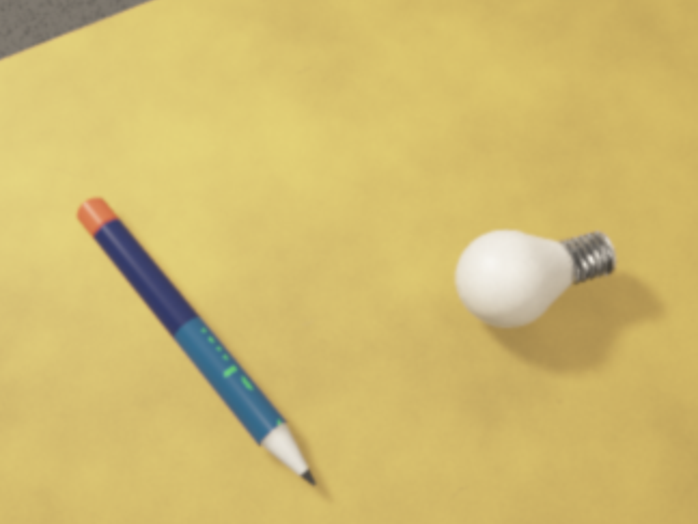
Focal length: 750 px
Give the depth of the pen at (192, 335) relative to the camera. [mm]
222 millimeters
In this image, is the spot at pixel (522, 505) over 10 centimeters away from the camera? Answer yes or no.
Yes
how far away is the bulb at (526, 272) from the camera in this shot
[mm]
214 millimeters
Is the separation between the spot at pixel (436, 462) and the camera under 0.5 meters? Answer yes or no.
Yes
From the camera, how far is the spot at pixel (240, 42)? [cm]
27.3 centimeters
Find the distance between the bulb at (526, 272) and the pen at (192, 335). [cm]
9.8 centimeters
